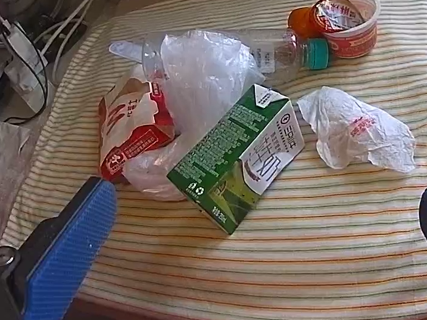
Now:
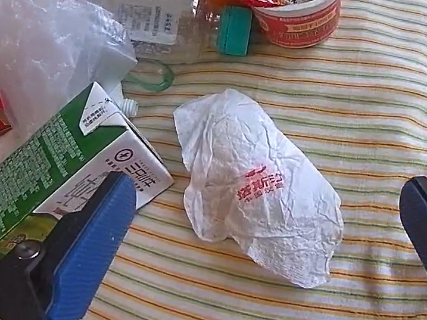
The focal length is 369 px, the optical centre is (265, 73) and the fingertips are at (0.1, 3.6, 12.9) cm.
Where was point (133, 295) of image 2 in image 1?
[298, 217]
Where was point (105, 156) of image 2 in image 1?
[277, 119]
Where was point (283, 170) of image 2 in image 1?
[372, 116]
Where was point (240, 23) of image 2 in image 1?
[321, 47]
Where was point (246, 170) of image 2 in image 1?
[352, 121]
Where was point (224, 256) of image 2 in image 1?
[351, 174]
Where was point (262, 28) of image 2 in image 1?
[333, 49]
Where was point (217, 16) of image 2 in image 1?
[305, 45]
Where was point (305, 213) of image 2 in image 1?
[392, 133]
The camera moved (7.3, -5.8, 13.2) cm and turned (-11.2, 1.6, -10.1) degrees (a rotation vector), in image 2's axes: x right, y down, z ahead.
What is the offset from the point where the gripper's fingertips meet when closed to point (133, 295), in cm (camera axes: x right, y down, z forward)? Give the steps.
Match in image 1: (298, 217)
Lens distortion: too large to triangulate
Depth by eye ~ 16.1 cm
Right of the camera ~ -7.0 cm
Down from the camera ~ 11.9 cm
Offset = (right, down, depth) - fingertips = (-7.0, 11.9, 16.1) - (0.1, 3.6, 12.9) = (-7.1, 8.3, 3.2) cm
Would closing now pinch that exact spot? no
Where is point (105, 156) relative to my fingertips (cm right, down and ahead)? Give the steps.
Match in image 1: (277, 119)
Lens distortion: too large to triangulate
Depth by eye ~ 15.0 cm
Right of the camera ~ -7.2 cm
Down from the camera ~ 3.7 cm
Offset = (right, down, depth) - fingertips = (-7.2, 3.7, 15.0) - (0.1, 3.6, 12.9) = (-7.3, 0.1, 2.1) cm
Would closing now pinch that exact spot? no
